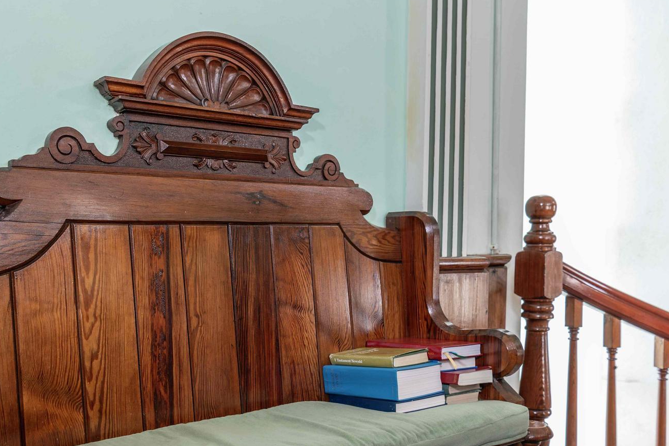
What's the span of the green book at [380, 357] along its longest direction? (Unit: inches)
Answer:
Around 7.4 inches, longest side.
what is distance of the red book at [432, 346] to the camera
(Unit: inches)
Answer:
71.6 inches from the camera.
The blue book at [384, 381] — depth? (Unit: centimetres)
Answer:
170.0 centimetres or so.
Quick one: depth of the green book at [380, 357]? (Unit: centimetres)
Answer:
Roughly 170.5 centimetres.
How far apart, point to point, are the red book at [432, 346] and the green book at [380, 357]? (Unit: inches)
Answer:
I'd say 6.7 inches.
